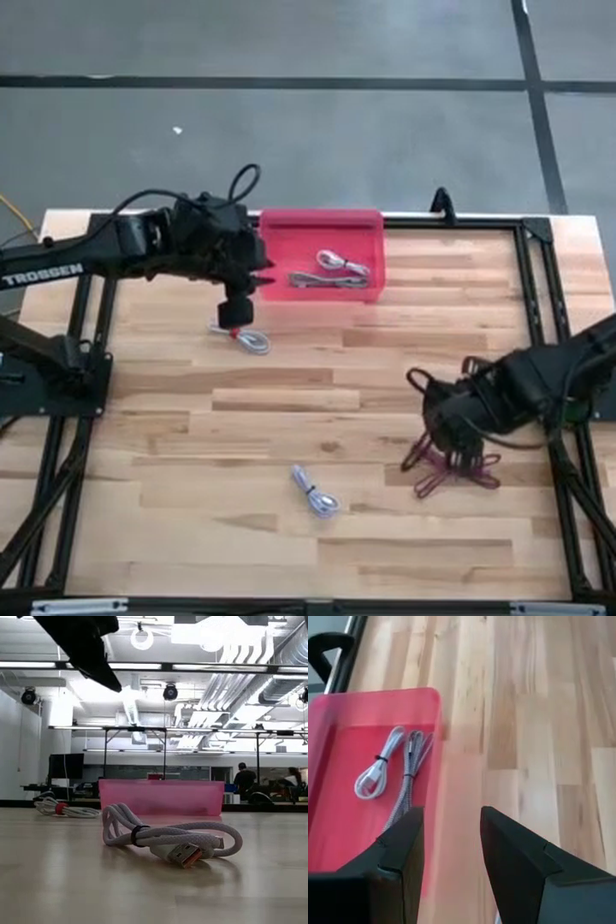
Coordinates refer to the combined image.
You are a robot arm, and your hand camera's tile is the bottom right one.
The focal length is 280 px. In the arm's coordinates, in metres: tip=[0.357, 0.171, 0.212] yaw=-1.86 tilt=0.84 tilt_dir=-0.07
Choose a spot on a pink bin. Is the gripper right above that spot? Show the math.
Pink bin: pixel (321, 812)
Spot straight below the gripper: (491, 877)
Offset right in the picture ≈ -0.220 m
Offset up in the picture ≈ 0.087 m
Picture right, in the arm's axes = (cos(yaw), sin(yaw)) = (cos(-1.86), sin(-1.86)) = (-0.285, -0.958)
Picture up, in the arm's axes = (-sin(yaw), cos(yaw)) = (0.958, -0.285)
Move = offset right × picture right + offset up × picture up = -0.220 × (-0.285, -0.958) + 0.087 × (0.958, -0.285) = (0.146, 0.186) m
New position = tip + move = (0.357, 0.171) + (0.146, 0.186) = (0.503, 0.357) m
Length of the move = √(0.146² + 0.186²) = 0.236 m
Lined up (within 0.02 m)? 0.236 ≥ 0.02, so no
